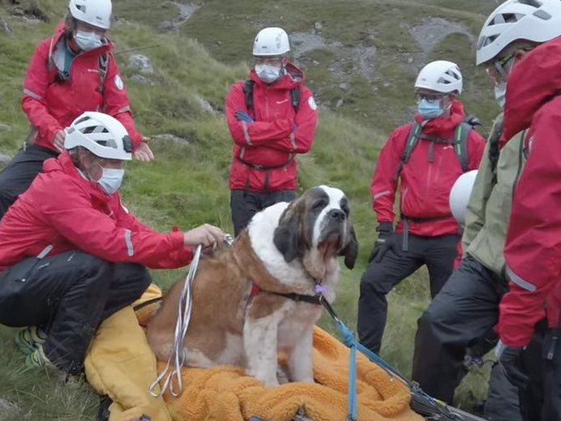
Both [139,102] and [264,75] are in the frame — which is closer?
[264,75]

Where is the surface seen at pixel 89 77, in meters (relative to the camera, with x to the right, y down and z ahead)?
(-1.70, -1.18, 6.87)

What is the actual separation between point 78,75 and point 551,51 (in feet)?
14.5

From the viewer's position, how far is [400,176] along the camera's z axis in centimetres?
720

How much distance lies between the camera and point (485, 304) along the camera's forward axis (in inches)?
195

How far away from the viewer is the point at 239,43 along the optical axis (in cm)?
4802

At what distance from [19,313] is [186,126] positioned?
1028 centimetres

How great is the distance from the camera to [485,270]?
4.99m

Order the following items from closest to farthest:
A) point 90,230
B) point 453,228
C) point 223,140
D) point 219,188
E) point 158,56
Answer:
1. point 90,230
2. point 453,228
3. point 219,188
4. point 223,140
5. point 158,56

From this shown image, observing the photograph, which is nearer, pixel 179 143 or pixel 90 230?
pixel 90 230

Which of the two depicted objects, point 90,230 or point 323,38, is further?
point 323,38

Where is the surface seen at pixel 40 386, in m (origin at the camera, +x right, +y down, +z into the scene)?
(-1.59, 1.16, 5.11)

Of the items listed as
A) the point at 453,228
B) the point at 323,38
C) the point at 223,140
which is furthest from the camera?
the point at 323,38

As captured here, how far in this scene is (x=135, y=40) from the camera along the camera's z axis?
851 inches

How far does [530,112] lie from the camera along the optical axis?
149 inches

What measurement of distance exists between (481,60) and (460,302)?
1.52 m

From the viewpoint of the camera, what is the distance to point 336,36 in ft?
172

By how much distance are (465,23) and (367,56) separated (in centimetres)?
808

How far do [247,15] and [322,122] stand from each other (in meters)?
36.3

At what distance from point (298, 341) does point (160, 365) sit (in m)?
1.00

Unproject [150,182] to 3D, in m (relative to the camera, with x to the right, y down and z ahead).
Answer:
(-2.04, -0.43, 12.09)

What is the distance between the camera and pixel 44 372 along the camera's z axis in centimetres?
525

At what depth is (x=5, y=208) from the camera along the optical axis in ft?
21.3
